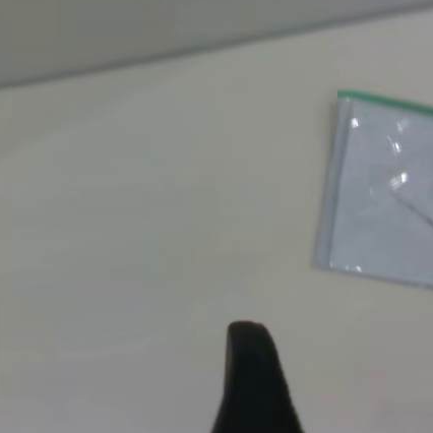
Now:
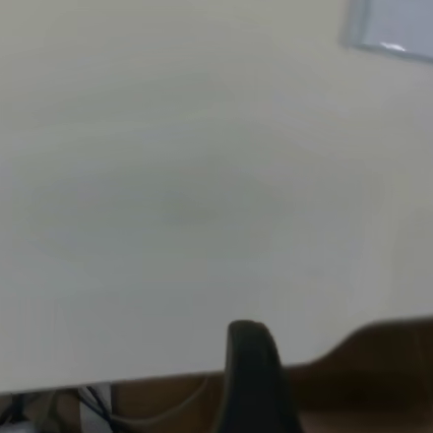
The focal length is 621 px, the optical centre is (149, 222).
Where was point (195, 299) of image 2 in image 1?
out of view
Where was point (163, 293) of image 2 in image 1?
out of view
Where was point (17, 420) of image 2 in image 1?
out of view
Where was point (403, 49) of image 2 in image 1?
[356, 265]
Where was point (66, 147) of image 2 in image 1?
[98, 358]
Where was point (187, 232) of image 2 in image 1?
[201, 427]
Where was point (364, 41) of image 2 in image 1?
[325, 259]
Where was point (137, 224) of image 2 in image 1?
[160, 422]
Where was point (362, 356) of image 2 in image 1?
out of view
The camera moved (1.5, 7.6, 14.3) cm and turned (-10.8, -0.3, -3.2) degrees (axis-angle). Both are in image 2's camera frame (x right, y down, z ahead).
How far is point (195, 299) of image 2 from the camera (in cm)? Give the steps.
Same point in image 1: out of view, so can't triangulate
Depth by eye ≈ 46.1 cm
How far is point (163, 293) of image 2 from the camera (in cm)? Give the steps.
Same point in image 1: out of view, so can't triangulate
Depth by eye ≈ 46.4 cm
